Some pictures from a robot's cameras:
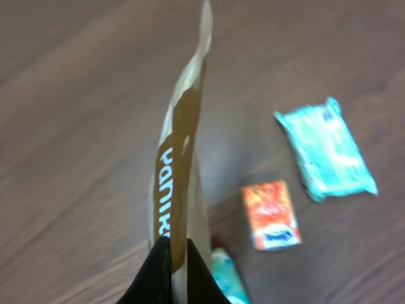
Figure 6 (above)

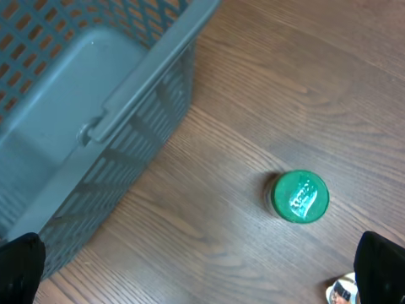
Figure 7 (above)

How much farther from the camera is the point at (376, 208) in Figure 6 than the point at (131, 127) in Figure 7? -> 9.9 centimetres
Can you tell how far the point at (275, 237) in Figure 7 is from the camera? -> 41.1 centimetres
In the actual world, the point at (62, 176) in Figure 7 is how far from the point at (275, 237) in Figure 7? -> 32.9 centimetres
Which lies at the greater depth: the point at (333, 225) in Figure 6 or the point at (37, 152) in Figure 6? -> the point at (37, 152) in Figure 6
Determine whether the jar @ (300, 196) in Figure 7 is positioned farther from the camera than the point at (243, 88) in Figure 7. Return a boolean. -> false
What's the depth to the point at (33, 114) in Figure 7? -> 42.5 centimetres
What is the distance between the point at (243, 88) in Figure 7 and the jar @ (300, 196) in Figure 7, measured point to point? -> 20.2 centimetres
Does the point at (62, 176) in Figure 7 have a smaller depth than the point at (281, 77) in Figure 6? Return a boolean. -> true
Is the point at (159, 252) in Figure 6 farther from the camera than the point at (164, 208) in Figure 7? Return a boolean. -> false
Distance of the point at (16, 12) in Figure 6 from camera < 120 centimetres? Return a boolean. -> true
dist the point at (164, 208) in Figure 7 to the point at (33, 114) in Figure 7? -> 25.6 centimetres
